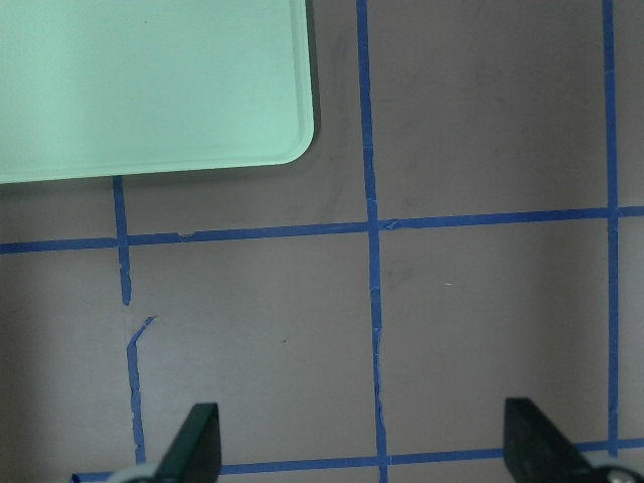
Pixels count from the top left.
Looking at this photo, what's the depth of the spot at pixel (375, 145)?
The depth is 17.7 inches.

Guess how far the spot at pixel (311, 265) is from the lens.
18.1 inches or so.

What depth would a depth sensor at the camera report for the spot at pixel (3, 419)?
It's roughly 18.4 inches from the lens.

